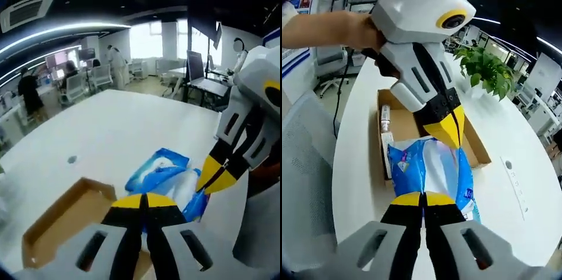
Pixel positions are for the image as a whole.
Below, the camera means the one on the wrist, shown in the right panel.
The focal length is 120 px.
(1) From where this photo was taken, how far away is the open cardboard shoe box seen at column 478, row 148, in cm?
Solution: Maybe 37.4 centimetres.
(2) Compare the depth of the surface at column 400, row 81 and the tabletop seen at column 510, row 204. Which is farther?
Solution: The tabletop seen at column 510, row 204 is further.
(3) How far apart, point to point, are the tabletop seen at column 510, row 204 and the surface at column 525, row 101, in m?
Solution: About 3.082 metres.
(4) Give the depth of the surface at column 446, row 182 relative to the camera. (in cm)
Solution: It's 13.8 centimetres away.
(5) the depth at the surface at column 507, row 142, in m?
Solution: That's 0.483 metres.
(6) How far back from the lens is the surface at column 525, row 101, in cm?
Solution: It's 210.5 centimetres away.
